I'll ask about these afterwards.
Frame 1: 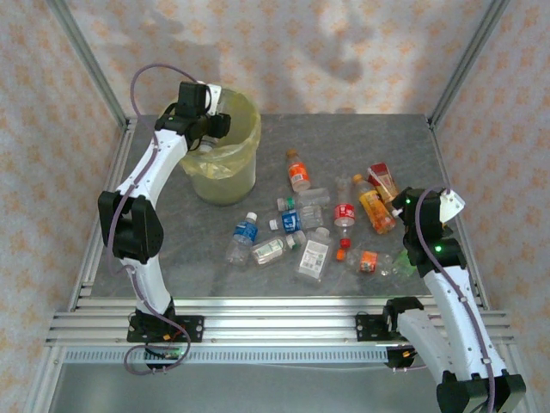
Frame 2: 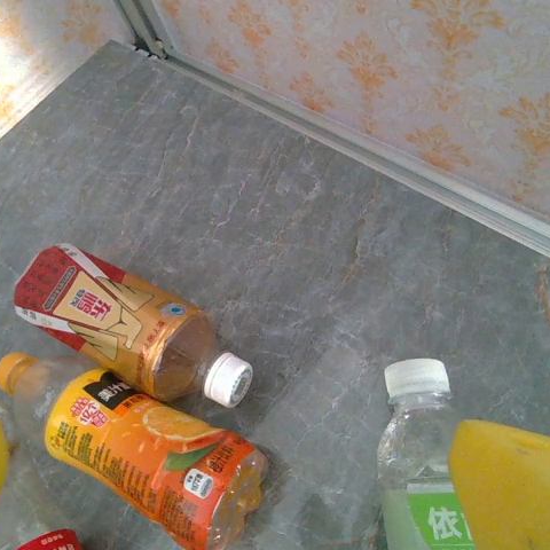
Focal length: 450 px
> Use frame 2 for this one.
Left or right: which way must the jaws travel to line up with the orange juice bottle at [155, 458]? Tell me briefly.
Left, judging by the image.
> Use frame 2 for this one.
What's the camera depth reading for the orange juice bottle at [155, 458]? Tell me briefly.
24.0 centimetres.
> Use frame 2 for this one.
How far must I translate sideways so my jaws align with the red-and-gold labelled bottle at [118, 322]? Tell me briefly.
Probably 6.9 centimetres to the left.
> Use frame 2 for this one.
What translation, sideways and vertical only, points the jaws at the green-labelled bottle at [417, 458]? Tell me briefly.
Just 9.0 centimetres to the right and 10.0 centimetres down.
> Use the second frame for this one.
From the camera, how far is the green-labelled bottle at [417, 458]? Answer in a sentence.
It's about 21.1 centimetres away.
